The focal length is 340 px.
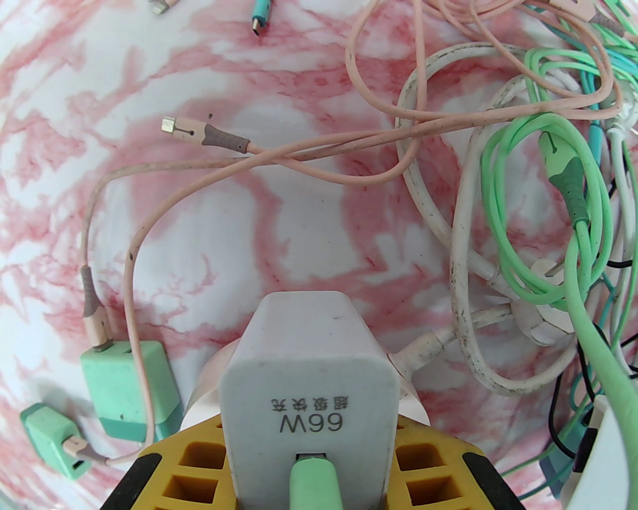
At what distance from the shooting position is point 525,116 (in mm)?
98

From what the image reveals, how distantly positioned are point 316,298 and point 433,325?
7.3 centimetres

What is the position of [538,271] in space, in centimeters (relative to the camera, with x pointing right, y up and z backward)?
(10.4, -0.7, -12.5)

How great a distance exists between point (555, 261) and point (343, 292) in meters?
0.110

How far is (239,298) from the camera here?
139 millimetres

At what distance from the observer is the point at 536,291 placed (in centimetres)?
9.9

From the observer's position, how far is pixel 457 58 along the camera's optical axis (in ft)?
0.400

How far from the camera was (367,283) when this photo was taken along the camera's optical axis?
5.39 inches

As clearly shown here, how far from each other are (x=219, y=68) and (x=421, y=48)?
0.091 m

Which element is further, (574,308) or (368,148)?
(368,148)

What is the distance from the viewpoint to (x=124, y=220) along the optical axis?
0.448 feet

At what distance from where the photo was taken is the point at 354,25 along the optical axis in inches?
4.80

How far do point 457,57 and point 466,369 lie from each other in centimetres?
14.7

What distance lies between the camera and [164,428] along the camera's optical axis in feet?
0.407

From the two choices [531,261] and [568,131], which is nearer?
[568,131]

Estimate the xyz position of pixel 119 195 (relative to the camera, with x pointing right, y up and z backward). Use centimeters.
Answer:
(-8.7, 2.8, -13.5)

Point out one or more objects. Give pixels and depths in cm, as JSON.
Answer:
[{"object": "plug", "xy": [309, 357], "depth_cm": 4.8}]
